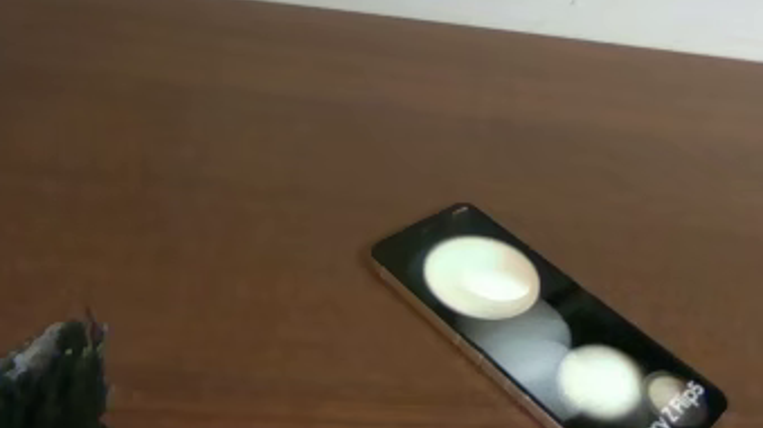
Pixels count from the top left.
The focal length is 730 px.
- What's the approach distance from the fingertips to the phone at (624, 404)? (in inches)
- Close to 5.9 inches.
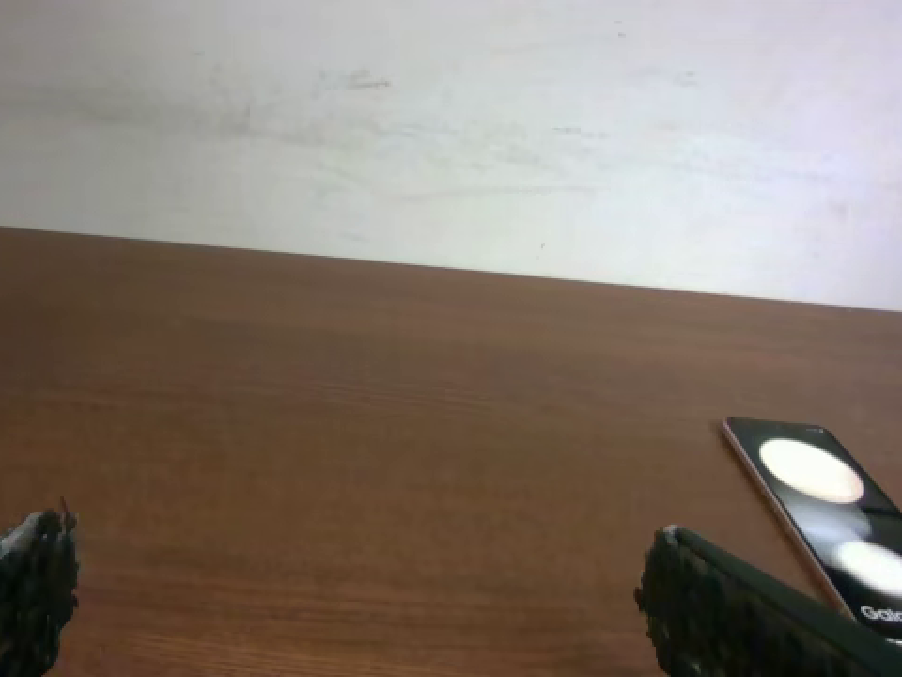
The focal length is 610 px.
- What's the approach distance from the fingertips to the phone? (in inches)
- Close to 5.8 inches.
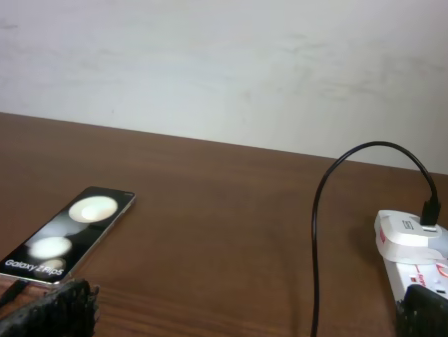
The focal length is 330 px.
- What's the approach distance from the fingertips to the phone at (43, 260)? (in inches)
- Close to 7.3 inches.
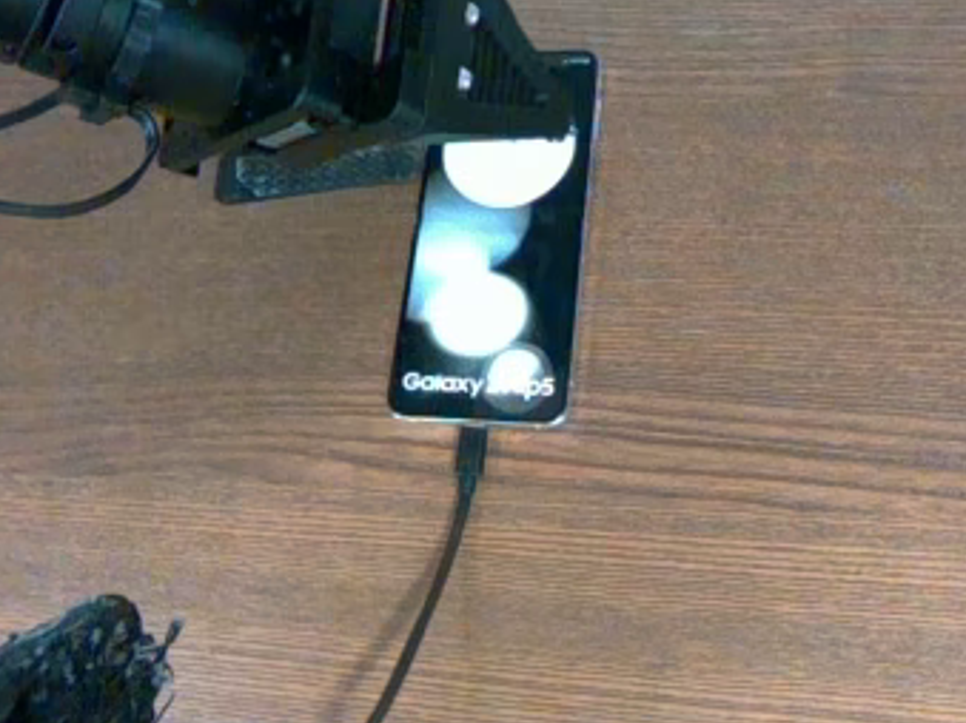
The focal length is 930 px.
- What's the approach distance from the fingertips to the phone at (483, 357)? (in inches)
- Close to 9.7 inches.
